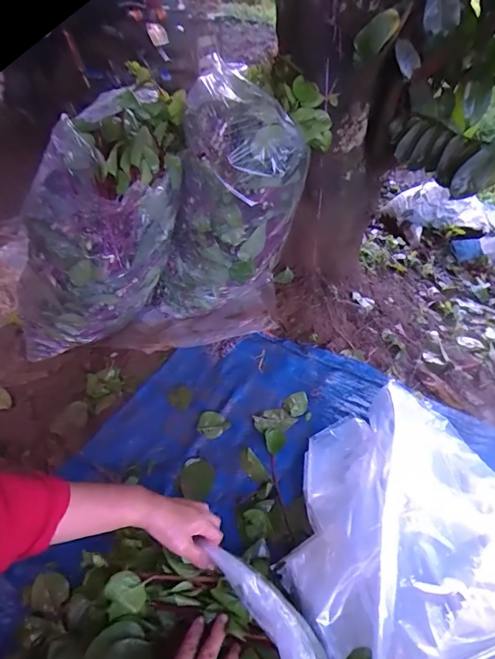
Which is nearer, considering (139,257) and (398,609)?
(398,609)

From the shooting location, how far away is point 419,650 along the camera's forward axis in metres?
0.49

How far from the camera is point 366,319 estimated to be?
1.06m

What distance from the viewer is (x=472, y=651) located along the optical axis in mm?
468

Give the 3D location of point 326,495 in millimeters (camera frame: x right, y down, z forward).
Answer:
(127, 270, 692)

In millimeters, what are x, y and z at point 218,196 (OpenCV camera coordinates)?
(-47, -220, 705)

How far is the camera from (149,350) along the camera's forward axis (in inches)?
36.79

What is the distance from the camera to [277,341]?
949 mm

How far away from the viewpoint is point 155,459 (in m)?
0.79

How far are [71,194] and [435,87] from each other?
744 millimetres

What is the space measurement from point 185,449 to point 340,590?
344mm

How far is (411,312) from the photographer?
1171mm

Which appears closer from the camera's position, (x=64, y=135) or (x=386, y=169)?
(x=64, y=135)

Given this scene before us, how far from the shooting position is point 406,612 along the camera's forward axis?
53.7 cm

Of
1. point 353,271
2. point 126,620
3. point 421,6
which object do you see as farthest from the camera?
point 353,271

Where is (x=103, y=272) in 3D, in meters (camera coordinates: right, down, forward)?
(-0.222, -0.088, 0.658)

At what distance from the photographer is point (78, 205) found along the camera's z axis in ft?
1.96

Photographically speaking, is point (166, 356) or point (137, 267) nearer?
point (137, 267)

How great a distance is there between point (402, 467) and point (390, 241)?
1.23 m

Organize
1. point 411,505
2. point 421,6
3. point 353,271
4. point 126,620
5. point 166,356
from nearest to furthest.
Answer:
point 126,620, point 411,505, point 421,6, point 166,356, point 353,271

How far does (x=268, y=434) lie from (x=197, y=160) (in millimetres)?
491

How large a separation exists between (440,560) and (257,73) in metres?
0.91

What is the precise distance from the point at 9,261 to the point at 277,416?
3.026ft
